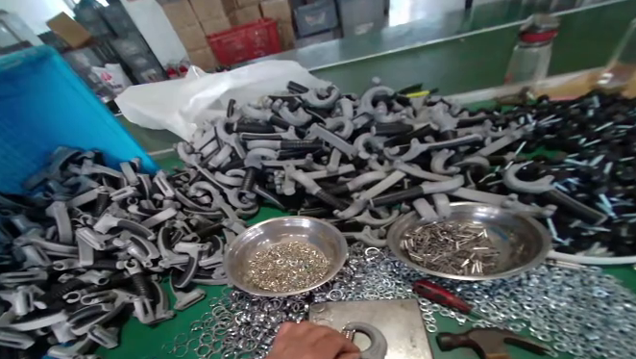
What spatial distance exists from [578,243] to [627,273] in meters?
0.068

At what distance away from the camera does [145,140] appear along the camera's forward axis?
4.021 feet

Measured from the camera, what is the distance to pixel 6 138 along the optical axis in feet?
2.029

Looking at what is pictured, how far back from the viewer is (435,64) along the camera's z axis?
136.1 centimetres

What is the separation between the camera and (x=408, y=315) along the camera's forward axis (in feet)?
1.152

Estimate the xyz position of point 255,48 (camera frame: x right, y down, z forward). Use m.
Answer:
(-0.582, -1.464, 3.233)

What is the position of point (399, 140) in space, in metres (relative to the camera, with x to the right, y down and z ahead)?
(0.151, -0.087, 0.634)

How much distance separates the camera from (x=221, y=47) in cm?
319.0

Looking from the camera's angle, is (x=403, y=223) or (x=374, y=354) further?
(x=403, y=223)

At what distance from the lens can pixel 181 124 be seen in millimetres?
943

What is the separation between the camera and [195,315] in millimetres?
403

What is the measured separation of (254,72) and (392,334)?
95.2 cm

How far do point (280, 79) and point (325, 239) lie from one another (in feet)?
2.521

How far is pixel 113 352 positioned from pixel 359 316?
1.280 feet

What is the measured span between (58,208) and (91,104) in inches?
10.62

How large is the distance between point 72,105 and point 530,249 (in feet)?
2.688

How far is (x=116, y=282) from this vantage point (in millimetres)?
454

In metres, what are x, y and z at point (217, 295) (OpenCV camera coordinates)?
(-0.165, 0.251, 0.436)

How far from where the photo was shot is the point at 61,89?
1.942ft
